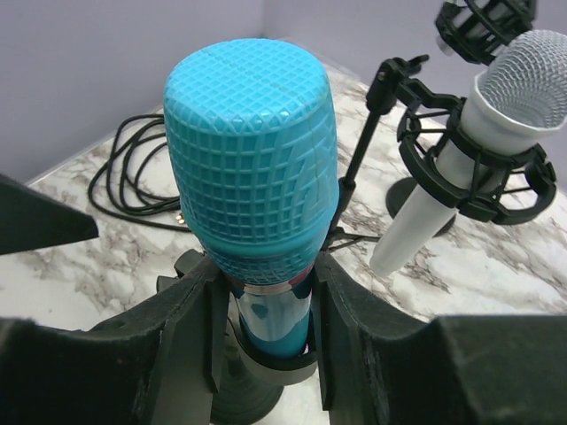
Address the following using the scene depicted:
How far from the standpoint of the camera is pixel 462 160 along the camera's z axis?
0.661 ft

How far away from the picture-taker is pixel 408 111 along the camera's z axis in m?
0.22

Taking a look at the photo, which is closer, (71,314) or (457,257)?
(71,314)

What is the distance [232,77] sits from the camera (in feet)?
0.24

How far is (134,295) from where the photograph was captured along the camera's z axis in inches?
16.44

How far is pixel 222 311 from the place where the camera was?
11.7cm

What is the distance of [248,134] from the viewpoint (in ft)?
0.21

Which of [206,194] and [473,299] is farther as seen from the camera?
[473,299]

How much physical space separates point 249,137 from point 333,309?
46 millimetres

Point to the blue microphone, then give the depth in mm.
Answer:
(252,159), 69 mm

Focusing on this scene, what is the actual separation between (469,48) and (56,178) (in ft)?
1.79

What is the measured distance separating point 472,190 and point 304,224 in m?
0.14

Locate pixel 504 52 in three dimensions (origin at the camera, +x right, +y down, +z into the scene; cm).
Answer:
(11.0, -8.1, 17.2)

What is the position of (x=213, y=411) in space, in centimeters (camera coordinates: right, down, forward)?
(-2.2, 5.9, 10.2)

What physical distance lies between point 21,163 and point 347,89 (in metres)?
0.58

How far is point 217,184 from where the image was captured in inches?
2.90

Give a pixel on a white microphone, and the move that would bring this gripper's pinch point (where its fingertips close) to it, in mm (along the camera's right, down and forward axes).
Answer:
(523, 80), offset (119, -83, 14)

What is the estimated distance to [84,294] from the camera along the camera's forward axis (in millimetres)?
410

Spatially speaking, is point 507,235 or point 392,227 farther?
point 507,235
